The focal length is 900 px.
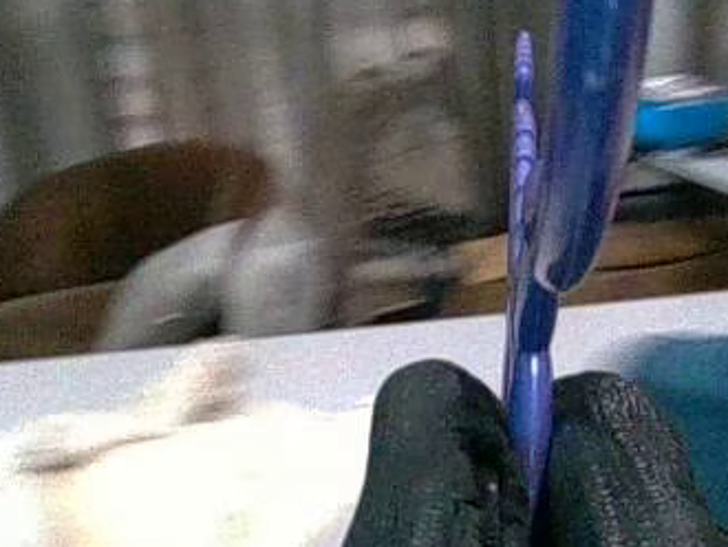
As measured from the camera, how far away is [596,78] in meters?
0.06

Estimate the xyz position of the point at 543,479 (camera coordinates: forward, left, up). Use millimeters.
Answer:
(81, -17, -19)

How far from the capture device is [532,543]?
0.07m

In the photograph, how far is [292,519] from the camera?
0.41 metres

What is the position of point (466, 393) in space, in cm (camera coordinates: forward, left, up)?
(8.4, -1.0, -1.2)

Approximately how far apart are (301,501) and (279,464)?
3.6cm

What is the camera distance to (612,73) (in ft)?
0.21

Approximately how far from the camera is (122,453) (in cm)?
42.8

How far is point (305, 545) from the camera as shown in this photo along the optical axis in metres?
0.40

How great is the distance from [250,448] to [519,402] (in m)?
0.40

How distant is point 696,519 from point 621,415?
0.054 ft

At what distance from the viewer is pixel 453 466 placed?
0.07m

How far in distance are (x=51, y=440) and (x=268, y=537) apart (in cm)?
11.4

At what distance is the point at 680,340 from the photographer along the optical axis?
1.061ft

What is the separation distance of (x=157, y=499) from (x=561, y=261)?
35.6cm

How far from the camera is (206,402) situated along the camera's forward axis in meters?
0.54

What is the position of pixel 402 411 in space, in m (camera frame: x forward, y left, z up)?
(0.083, -0.004, -0.013)
